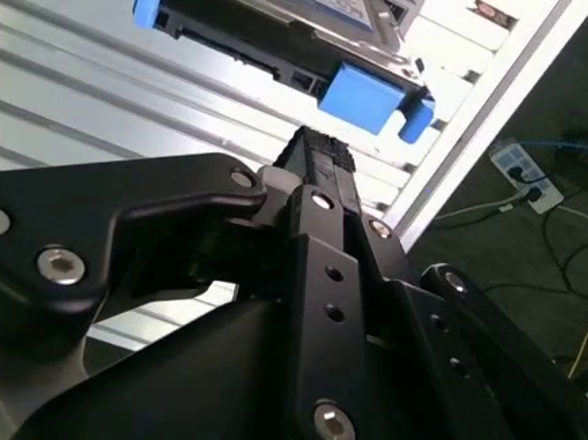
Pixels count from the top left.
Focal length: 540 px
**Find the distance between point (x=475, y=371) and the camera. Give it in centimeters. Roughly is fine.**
9 cm

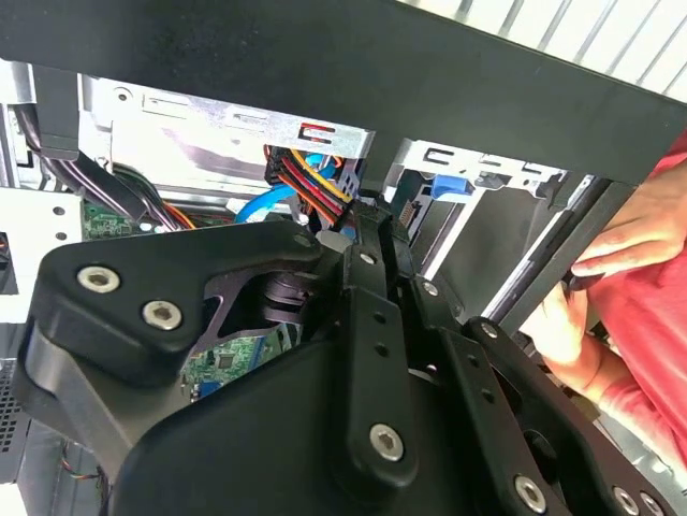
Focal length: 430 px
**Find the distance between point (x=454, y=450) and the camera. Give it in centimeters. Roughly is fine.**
8 cm

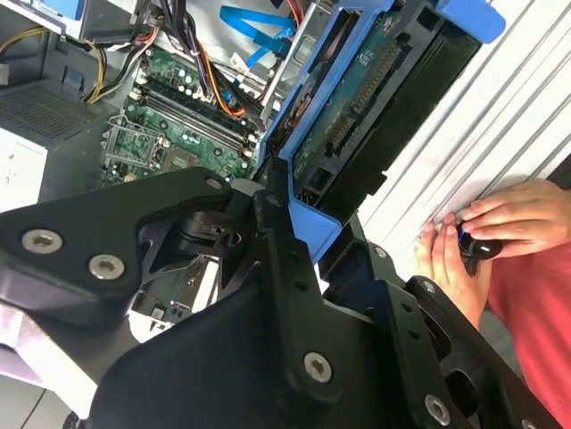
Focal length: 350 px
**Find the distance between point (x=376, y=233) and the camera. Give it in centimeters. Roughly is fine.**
54 cm

